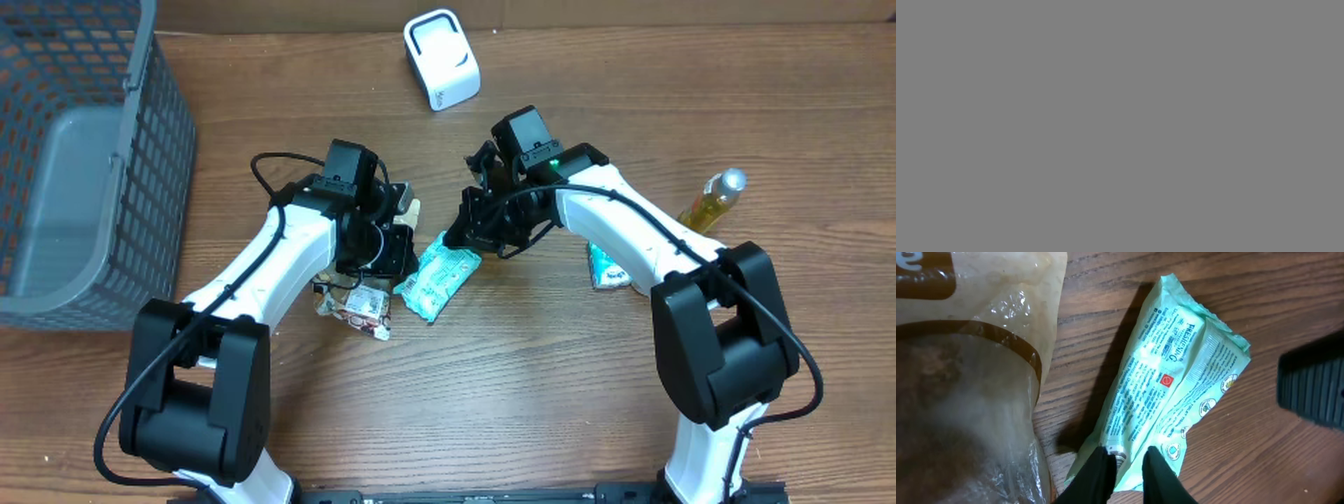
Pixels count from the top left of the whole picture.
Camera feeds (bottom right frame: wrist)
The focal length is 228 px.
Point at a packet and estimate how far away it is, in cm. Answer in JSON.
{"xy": [1176, 385], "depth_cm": 11.3}
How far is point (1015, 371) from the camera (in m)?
0.097
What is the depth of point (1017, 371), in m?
0.098
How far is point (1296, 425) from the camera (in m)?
0.238
